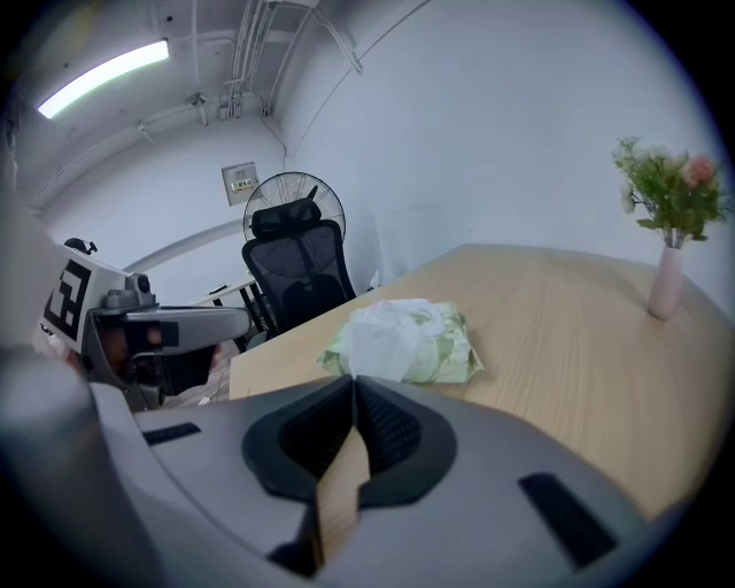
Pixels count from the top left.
Give me the range from the camera to the spot at (412,178). I need it in cm. Roughly 83.8 cm.
At what distance from the camera does the pack near (442,349) appear (cm)? Roughly 15.6 cm.
Judge whether the spot at (260,240) lies more than 200 cm away from the camera. Nope.
What distance is the spot at (472,379) from the camera at (cm)? Roughly 16.3 cm.
Does the spot at (373,247) appear closer to the camera than the spot at (436,311) in this picture? Nope.
Let me check the distance from the spot at (349,144) to the spot at (381,192). I need it in cm. Roughly 50.1 cm.
How far is the spot at (349,144) from me, looking through this camera (cm)? Roughly 106.7 cm.
How far does the spot at (381,192) lie from the point of view of this shot (cm)? Roughly 105.8 cm.
